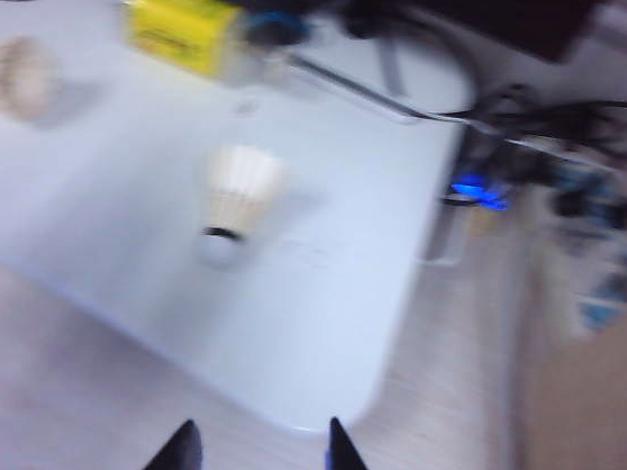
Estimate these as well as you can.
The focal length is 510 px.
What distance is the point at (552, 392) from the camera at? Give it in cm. About 40.1 cm.
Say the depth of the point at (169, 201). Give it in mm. About 395 mm.
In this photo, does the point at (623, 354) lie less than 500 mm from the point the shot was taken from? Yes.
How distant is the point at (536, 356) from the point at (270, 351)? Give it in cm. About 24.9 cm.
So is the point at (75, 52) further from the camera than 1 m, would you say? No.
